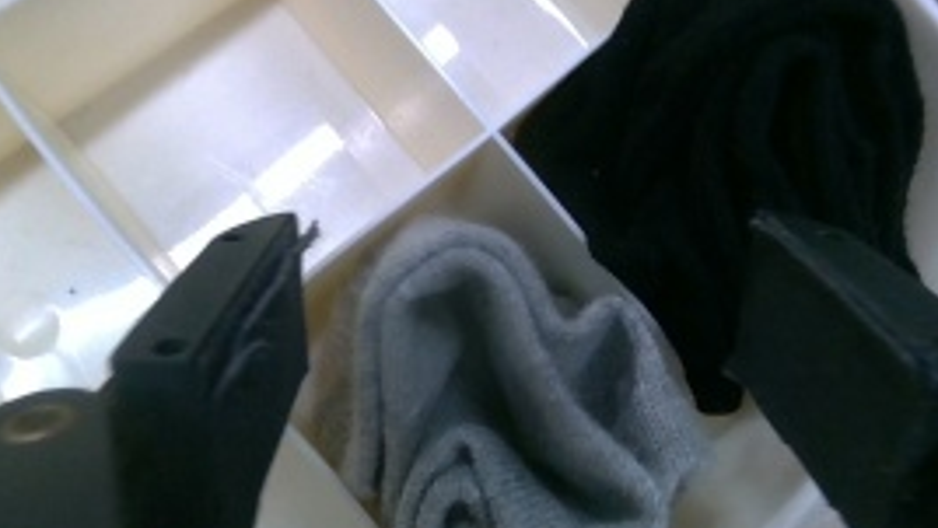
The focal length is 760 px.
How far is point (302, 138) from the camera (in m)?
0.17
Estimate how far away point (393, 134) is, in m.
0.17
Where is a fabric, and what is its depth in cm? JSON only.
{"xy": [736, 110], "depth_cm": 11.6}
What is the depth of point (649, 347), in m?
0.11
